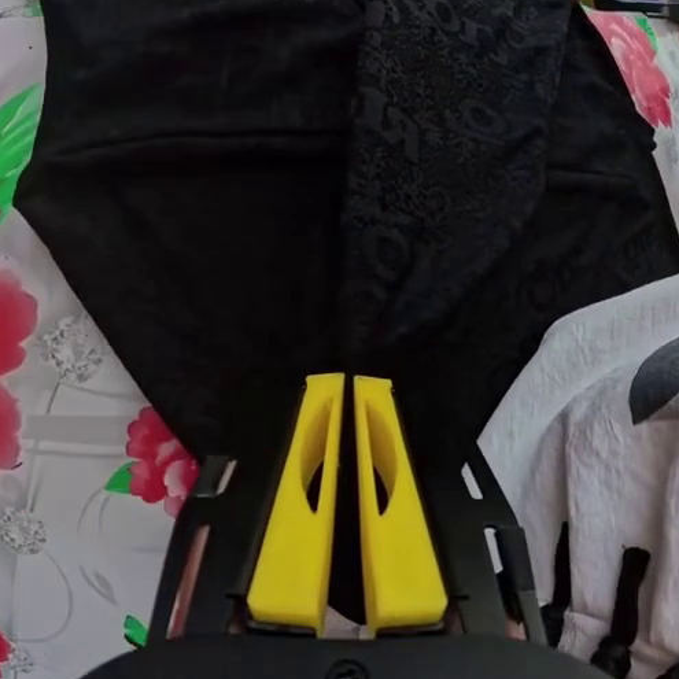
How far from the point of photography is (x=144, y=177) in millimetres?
163

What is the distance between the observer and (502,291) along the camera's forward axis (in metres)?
0.238

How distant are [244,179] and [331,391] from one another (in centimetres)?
12.2

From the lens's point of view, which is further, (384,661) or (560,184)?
(560,184)

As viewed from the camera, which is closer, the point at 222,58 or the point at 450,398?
the point at 222,58

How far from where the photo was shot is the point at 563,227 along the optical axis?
253mm

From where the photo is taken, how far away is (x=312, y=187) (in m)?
0.190

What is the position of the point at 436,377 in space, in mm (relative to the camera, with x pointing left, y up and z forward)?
(-59, -23, 227)

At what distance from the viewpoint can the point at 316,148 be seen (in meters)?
0.188

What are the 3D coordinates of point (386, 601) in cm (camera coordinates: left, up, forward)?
(-0.8, -4.5, 5.7)

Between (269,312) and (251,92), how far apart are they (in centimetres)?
11.5

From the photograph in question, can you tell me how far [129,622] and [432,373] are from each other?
242 millimetres

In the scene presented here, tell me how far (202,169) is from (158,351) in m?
0.088

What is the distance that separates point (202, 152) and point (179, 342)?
0.297 ft

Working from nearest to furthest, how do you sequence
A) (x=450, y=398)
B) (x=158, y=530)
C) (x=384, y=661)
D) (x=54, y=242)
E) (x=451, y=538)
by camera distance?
1. (x=384, y=661)
2. (x=451, y=538)
3. (x=54, y=242)
4. (x=158, y=530)
5. (x=450, y=398)

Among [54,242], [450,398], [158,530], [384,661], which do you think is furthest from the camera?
[450,398]

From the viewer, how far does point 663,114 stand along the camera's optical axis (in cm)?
34.0

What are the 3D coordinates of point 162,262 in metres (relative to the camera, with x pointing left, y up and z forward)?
(0.082, 0.037, 0.169)

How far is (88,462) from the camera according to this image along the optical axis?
166 millimetres

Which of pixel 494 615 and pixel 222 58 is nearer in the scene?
pixel 494 615

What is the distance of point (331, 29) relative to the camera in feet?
0.612

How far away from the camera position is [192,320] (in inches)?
6.85

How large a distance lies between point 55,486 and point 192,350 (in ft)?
0.349
